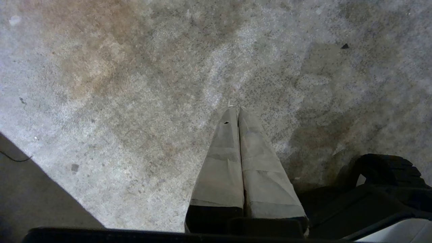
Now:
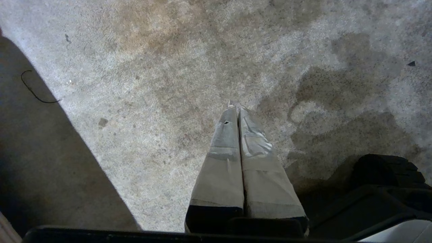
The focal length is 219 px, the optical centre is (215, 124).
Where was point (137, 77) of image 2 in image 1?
[93, 120]
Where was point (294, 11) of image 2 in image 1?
[217, 25]
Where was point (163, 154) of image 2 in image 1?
[136, 184]
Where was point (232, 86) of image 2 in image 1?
[179, 108]
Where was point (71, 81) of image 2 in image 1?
[36, 137]
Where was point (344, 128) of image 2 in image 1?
[299, 122]
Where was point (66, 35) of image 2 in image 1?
[20, 98]
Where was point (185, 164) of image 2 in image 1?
[159, 189]
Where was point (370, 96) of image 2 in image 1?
[314, 86]
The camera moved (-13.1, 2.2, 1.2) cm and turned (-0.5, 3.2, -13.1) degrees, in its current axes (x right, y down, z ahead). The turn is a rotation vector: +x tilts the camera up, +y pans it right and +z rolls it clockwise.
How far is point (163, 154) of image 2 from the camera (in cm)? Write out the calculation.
Same point in image 1: (136, 184)
Lens distortion: small
Corrected for the turn = (136, 184) rotated by (0.5, -3.2, 13.1) degrees = (110, 162)
Parallax in x = 110 − 163 = -53 px
Pixels from centre = 110 − 215 = -105 px
Depth = (focal length × move right − pixels from centre × move ahead) / parallax = (219 × (-13.1) − (-105) × 1.2) / (-53) = (-2868.9 − (-126)) / (-53) = -2742.9 / (-53) = 51.8 cm
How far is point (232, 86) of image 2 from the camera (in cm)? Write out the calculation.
Same point in image 1: (179, 108)
Lens distortion: small
Corrected for the turn = (179, 108) rotated by (0.5, -3.2, 13.1) degrees = (171, 97)
Parallax in x = 171 − 232 = -61 px
Pixels from centre = 171 − 215 = -44 px
Depth = (focal length × move right − pixels from centre × move ahead) / parallax = (219 × (-13.1) − (-44) × 1.2) / (-61) = (-2868.9 − (-52.8)) / (-61) = -2816.1 / (-61) = 46.2 cm
